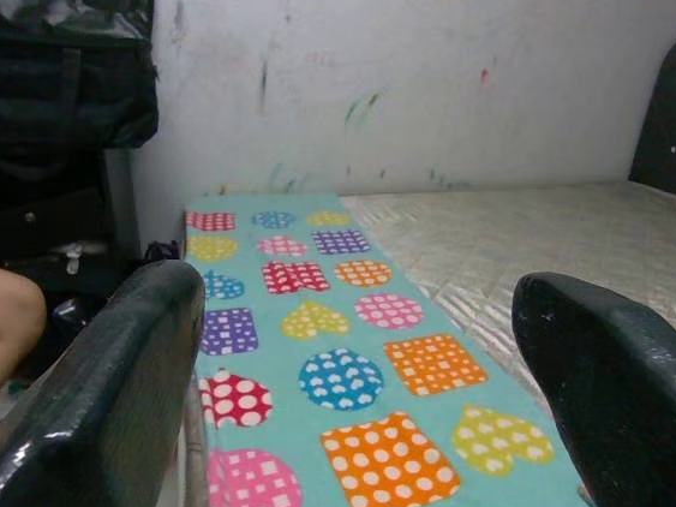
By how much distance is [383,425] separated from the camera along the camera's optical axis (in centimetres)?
61.3

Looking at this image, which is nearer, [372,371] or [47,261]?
[372,371]

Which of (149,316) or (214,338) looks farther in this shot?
(214,338)

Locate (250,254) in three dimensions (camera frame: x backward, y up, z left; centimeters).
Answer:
(-105.5, -0.2, 18.9)

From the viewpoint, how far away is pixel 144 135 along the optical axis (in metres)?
1.004

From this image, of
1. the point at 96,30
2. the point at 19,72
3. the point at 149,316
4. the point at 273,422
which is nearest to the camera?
the point at 149,316

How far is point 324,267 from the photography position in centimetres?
102.5

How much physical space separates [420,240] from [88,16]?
946 millimetres

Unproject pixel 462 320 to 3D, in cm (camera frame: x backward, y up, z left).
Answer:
(-86.5, -11.8, -22.0)

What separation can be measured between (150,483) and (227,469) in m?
0.512

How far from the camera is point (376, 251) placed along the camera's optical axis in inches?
43.94

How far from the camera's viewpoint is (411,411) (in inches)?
25.18

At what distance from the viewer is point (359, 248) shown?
1.124 meters

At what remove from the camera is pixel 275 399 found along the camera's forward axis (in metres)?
0.647

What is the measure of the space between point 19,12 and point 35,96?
0.366 metres

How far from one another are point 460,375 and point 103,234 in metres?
0.775

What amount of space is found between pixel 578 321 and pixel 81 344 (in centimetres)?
7.6

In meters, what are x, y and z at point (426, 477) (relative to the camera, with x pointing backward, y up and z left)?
(-0.542, -0.249, -0.099)

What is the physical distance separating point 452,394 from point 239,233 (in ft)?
2.178

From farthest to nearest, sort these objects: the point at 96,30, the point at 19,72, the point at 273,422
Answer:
the point at 96,30 > the point at 19,72 > the point at 273,422

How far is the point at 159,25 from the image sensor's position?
47.98 inches

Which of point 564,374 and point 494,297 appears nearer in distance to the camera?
point 564,374

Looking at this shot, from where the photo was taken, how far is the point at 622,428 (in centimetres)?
6.9
